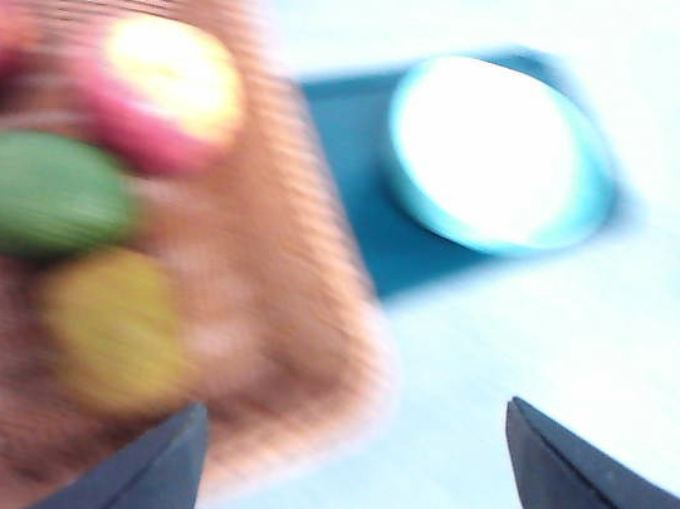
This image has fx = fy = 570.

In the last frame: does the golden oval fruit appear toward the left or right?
left

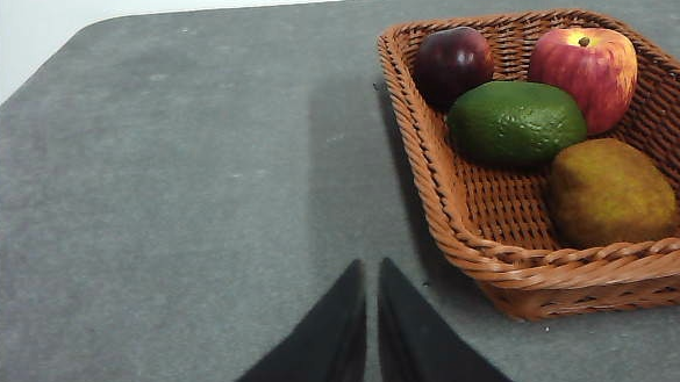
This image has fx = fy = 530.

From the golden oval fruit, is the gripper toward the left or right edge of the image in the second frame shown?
left

